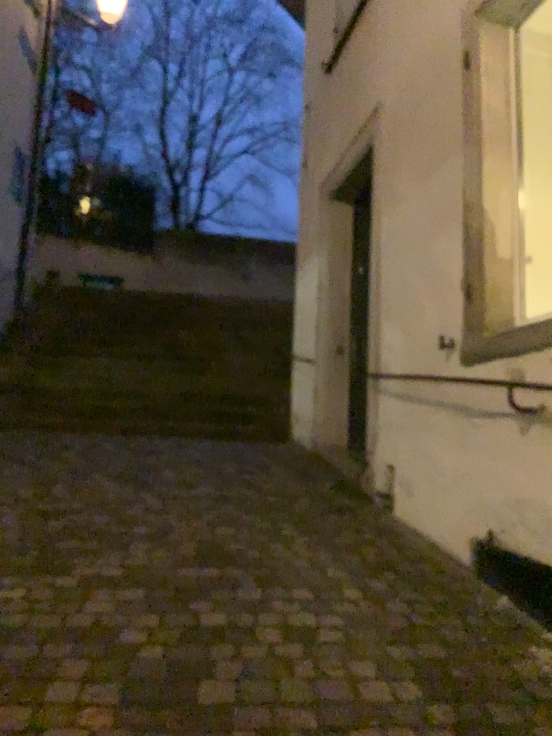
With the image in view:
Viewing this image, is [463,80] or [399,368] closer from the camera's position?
[463,80]

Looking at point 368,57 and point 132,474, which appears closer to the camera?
point 132,474

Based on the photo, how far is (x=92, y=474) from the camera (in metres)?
3.81

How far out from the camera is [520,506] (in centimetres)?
226

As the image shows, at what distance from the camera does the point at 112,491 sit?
11.3 ft

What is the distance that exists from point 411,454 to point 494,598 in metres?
1.00

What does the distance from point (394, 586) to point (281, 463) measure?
7.12 feet

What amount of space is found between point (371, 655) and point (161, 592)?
0.75 m

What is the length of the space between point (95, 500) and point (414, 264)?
2.09 meters

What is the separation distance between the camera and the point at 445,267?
297 centimetres

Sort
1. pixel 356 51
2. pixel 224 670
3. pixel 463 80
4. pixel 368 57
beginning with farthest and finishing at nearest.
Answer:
pixel 356 51, pixel 368 57, pixel 463 80, pixel 224 670

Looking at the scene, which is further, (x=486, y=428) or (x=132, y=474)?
(x=132, y=474)

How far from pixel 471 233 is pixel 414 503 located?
52.7 inches

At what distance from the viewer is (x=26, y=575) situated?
2.23m

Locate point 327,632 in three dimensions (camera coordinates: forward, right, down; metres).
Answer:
(1.90, 0.16, 0.83)

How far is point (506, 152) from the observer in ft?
9.43

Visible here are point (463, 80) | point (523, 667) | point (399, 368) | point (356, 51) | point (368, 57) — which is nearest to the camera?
point (523, 667)

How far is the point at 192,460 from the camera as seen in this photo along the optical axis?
435 cm

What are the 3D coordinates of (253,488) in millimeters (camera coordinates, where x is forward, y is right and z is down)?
(3658, -129, 757)

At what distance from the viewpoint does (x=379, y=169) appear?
3.85m

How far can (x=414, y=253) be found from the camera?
11.0 ft

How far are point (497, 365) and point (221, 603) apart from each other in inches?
55.2

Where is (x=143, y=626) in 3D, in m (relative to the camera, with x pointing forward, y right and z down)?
(1.86, -0.39, 0.80)
